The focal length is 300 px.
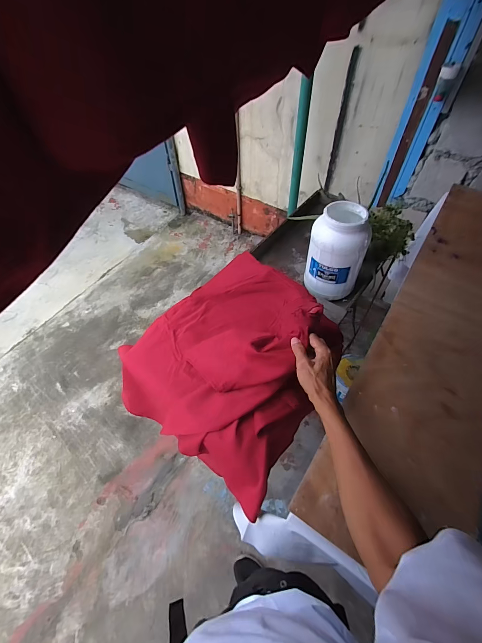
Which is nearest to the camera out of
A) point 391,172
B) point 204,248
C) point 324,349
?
point 324,349

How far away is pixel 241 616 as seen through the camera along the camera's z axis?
0.375m

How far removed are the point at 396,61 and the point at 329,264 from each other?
985 millimetres

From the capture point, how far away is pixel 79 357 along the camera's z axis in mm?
1798

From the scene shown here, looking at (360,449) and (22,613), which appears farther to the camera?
(22,613)

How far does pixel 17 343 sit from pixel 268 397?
195.8 centimetres

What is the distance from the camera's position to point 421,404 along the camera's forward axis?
0.612 meters

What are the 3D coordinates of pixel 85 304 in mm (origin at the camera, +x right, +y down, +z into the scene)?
(-1085, -118, 2057)

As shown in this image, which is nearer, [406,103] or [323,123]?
[406,103]

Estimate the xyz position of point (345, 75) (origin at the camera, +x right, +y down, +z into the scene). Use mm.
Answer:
(452, -1060, 1273)

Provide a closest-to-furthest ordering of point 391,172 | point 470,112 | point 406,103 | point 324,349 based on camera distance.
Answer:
1. point 324,349
2. point 470,112
3. point 406,103
4. point 391,172

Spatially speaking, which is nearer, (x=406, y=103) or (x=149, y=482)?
(x=406, y=103)

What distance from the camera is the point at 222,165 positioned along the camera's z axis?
0.219 m

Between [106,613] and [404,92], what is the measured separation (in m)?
2.355

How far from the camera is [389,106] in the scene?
124.4cm

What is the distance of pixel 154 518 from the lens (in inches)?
51.48

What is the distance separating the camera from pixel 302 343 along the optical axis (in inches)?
22.51

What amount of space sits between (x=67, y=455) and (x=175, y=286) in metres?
1.180

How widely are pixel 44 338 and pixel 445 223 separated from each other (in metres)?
2.192

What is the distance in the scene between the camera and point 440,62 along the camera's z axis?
1.001m

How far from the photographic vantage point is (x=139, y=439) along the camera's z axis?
58.96 inches

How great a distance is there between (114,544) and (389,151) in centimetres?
206.3

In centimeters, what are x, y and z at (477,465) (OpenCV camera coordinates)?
(42.9, 26.2, 53.5)
